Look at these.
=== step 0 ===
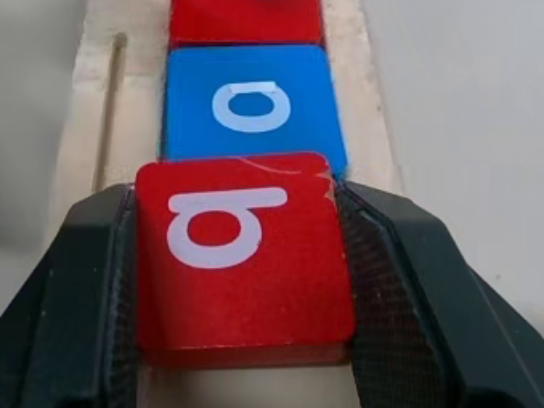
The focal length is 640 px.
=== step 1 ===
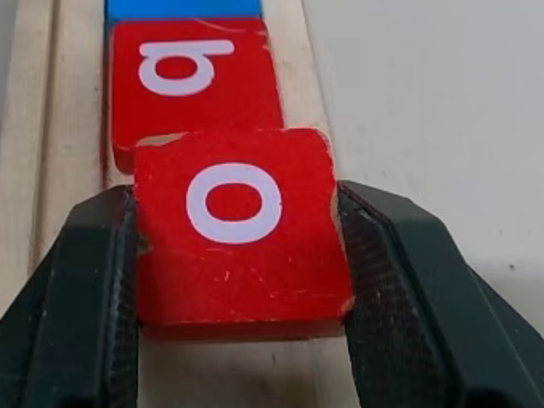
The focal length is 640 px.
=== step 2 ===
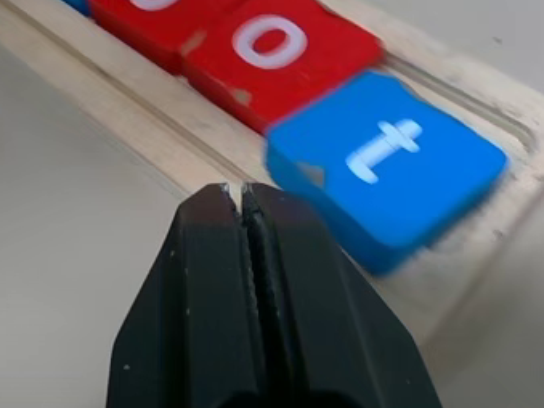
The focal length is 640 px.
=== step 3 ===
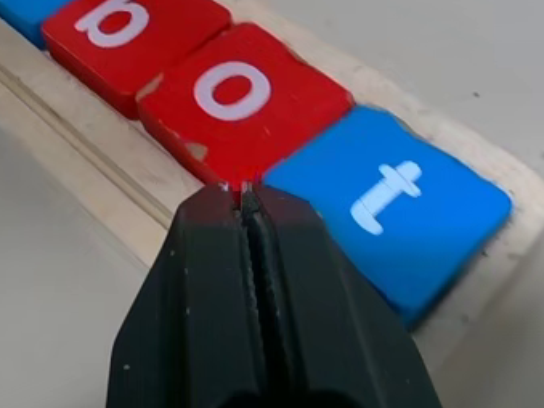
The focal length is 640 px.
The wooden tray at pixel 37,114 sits 12.8 cm from the camera.
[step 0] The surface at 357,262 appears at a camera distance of 8.9 cm.
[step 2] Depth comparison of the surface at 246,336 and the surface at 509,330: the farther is the surface at 509,330.
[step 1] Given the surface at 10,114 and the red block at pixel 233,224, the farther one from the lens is the surface at 10,114.
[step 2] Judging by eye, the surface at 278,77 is 12.8 cm from the camera.
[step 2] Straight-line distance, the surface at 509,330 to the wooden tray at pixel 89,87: 9.5 cm.
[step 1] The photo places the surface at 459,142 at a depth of 13.0 cm.
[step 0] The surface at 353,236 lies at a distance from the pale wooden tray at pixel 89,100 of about 6.0 cm.
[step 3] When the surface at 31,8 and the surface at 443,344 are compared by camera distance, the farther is the surface at 31,8.
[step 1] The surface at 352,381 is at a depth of 10.4 cm.
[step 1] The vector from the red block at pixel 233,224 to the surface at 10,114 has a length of 5.4 cm.
